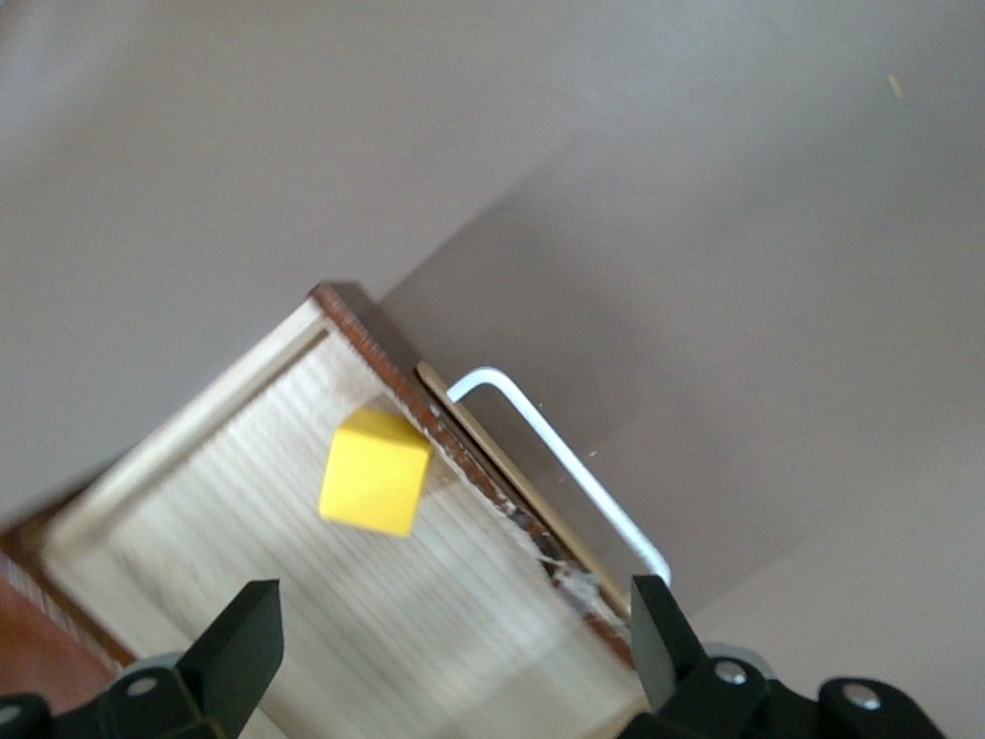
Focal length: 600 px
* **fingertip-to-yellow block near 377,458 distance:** 14.3 centimeters
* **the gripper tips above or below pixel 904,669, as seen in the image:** above
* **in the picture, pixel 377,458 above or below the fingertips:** above
